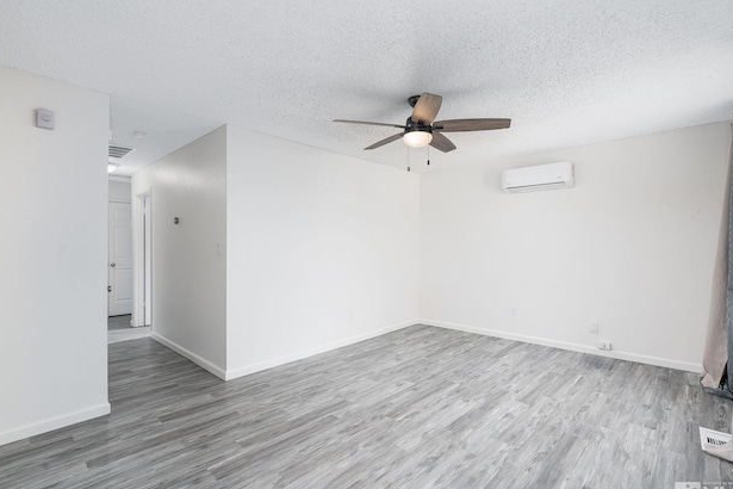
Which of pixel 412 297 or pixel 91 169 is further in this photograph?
pixel 412 297

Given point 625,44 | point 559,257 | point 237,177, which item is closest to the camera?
point 625,44

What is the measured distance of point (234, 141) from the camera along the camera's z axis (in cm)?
353

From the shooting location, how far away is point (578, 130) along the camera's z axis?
373cm

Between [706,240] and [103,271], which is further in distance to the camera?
[706,240]

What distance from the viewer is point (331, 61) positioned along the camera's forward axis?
2.32 meters

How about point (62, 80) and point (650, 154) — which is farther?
point (650, 154)

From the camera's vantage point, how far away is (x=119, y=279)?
6523 millimetres

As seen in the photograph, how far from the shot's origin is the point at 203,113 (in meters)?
3.21

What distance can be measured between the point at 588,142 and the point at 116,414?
5.46 meters

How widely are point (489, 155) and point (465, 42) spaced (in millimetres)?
2883

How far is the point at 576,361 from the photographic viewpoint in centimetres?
392

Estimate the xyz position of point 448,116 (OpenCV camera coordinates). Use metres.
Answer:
(0.78, -1.21, 3.30)

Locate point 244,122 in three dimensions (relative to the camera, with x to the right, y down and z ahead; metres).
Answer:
(-1.19, -1.20, 3.43)

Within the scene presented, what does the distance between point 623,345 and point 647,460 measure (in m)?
2.25

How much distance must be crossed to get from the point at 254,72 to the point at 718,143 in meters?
4.41

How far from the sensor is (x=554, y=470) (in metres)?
2.05

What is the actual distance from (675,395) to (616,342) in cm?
105

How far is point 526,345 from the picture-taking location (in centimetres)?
457

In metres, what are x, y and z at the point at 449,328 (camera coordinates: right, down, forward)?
(1.32, 1.33, 5.48)

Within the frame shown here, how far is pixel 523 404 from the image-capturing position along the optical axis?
9.48ft

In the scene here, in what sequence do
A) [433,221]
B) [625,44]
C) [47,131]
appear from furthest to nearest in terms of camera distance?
[433,221], [47,131], [625,44]

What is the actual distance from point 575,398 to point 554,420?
20.4 inches
